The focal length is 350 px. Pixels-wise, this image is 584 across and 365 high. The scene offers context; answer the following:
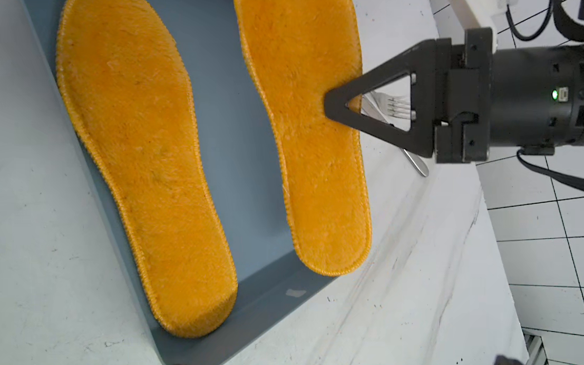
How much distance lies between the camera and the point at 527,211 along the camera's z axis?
584 millimetres

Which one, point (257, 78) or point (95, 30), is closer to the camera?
point (257, 78)

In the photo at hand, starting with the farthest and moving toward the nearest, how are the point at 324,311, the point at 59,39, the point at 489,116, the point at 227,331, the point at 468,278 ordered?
1. the point at 468,278
2. the point at 324,311
3. the point at 227,331
4. the point at 59,39
5. the point at 489,116

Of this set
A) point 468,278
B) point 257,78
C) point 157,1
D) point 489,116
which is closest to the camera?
point 489,116

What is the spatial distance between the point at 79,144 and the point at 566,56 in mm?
275

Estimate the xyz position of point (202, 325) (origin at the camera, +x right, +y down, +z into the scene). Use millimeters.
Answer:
(-59, 91, 252)

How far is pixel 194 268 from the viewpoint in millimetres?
253

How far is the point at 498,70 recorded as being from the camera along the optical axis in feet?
0.532

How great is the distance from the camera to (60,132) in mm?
236

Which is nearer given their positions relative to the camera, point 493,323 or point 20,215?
point 20,215

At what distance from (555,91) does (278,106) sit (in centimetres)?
14.3

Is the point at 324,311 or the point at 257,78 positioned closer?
the point at 257,78

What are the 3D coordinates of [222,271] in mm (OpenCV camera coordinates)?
(-48, 60, 266)

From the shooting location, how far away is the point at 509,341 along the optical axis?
552 mm

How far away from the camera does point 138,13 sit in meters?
0.254

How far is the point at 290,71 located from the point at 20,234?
175mm

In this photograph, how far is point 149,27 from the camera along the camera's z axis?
25.7 cm

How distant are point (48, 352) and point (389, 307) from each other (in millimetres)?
305

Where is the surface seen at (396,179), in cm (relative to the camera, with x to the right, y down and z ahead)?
(13.5, -0.3, 43.9)

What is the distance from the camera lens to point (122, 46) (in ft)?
0.796

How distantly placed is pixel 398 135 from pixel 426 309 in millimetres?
319

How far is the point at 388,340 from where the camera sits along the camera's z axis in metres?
0.384
